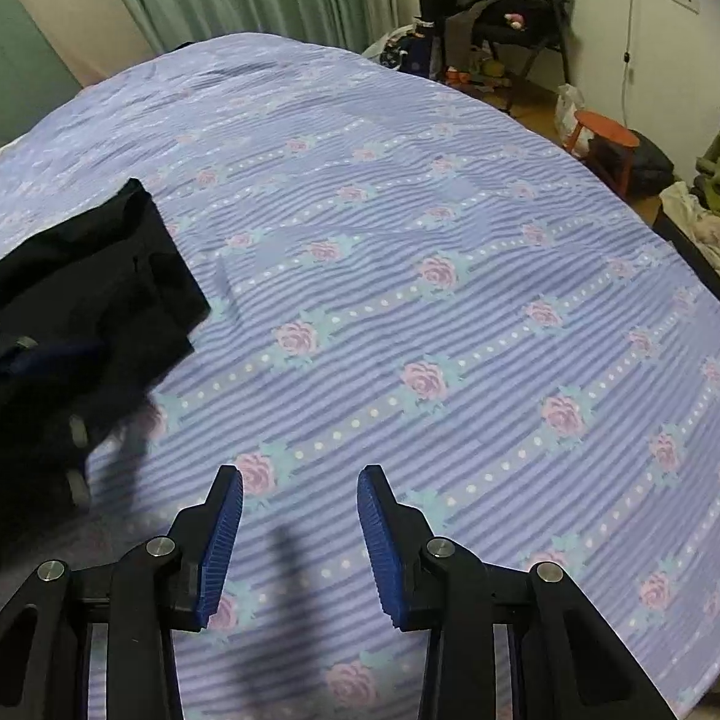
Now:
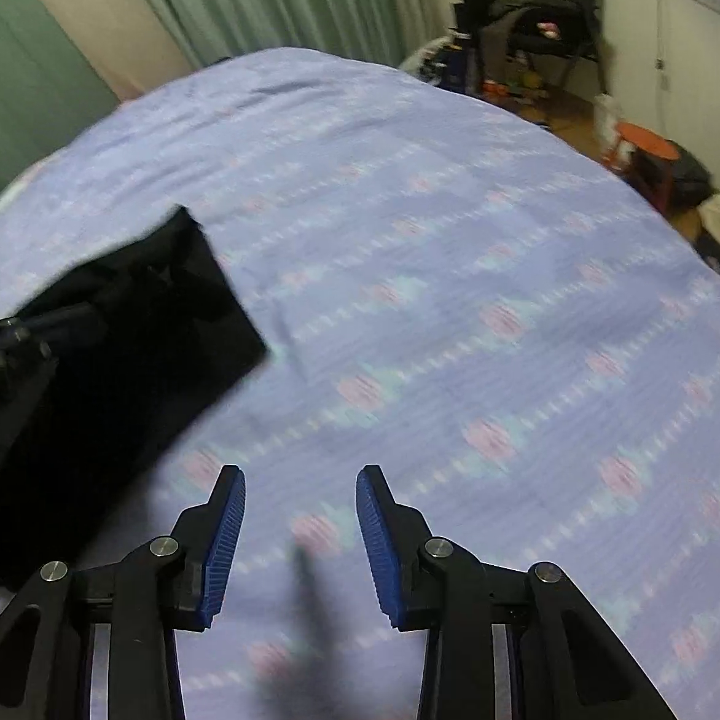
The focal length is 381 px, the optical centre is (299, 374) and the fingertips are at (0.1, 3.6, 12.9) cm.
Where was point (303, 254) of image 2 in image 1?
[247, 218]
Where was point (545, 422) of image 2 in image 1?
[483, 365]
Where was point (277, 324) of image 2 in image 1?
[220, 280]
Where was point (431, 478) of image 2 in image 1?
[368, 416]
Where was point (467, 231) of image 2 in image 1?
[408, 195]
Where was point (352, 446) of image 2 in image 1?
[291, 390]
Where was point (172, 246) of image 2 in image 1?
[125, 217]
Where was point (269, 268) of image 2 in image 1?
[215, 231]
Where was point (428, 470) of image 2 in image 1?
[365, 410]
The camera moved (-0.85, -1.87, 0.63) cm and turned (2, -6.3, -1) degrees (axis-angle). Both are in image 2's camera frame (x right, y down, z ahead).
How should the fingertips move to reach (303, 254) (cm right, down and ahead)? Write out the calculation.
In image 1: (247, 218)
Lens distortion: too large to triangulate
Depth ~ 24.3 cm
Right of the camera ~ 0.2 cm
Down from the camera ~ -7.9 cm
Offset = (right, down, depth) - fingertips = (0.2, -7.9, 24.3) - (0.1, 3.6, 12.9) = (0.1, -11.5, 11.4) cm
Between the fingers? no
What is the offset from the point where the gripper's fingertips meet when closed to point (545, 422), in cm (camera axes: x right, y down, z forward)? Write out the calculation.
In image 1: (483, 365)
Lens distortion: too large to triangulate
Depth ~ 14.4 cm
Right of the camera ~ 11.0 cm
Down from the camera ~ 2.2 cm
Offset = (right, down, depth) - fingertips = (11.0, 2.2, 14.4) - (0.1, 3.6, 12.9) = (10.9, -1.4, 1.5) cm
Between the fingers? no
